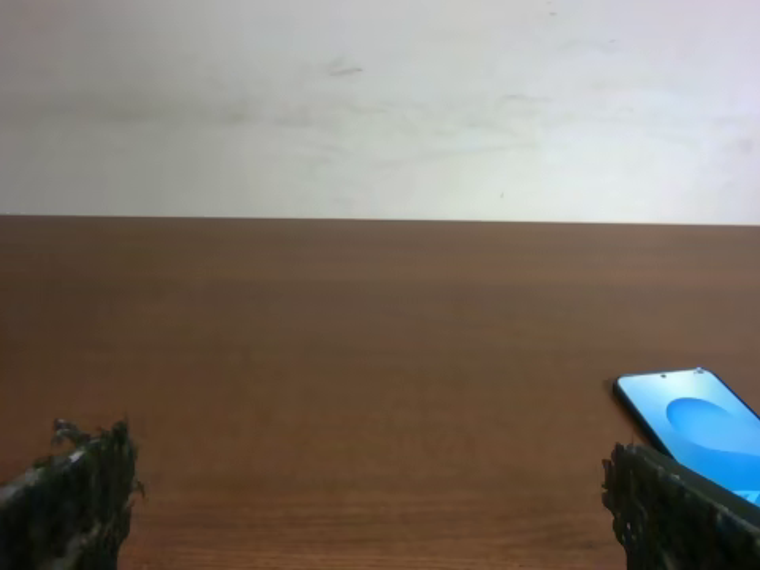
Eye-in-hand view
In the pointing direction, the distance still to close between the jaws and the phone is 19 cm.
